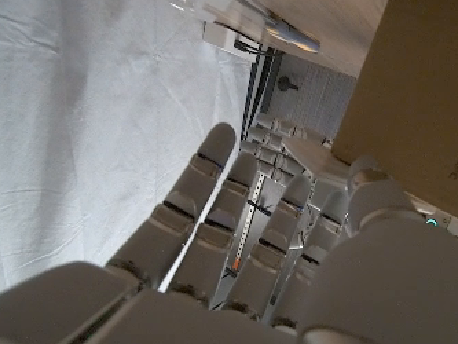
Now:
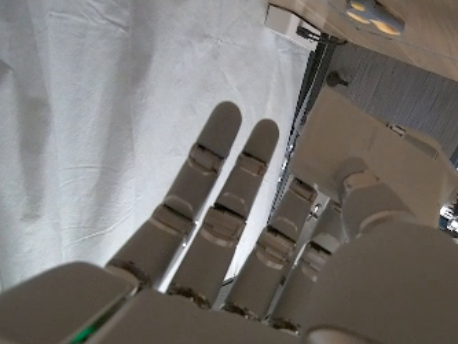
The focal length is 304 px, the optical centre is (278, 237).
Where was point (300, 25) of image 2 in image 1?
[237, 39]
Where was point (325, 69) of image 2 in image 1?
[275, 75]
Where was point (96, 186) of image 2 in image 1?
[38, 209]
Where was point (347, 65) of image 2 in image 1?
[296, 70]
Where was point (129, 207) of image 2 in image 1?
[76, 227]
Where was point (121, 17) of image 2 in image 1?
[50, 38]
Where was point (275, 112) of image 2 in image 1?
[223, 121]
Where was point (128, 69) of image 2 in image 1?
[62, 90]
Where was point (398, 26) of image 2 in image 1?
[314, 45]
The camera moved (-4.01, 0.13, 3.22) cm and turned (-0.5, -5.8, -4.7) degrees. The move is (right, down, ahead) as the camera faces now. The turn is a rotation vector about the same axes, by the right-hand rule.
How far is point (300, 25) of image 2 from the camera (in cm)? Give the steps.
Match in image 1: (237, 39)
Lens distortion: small, but non-square pixels can throw off triangulation
Depth ≈ 73.6 cm
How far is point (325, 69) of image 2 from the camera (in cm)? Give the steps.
Match in image 1: (275, 75)
Lens distortion: small, but non-square pixels can throw off triangulation
Depth ≈ 211.5 cm
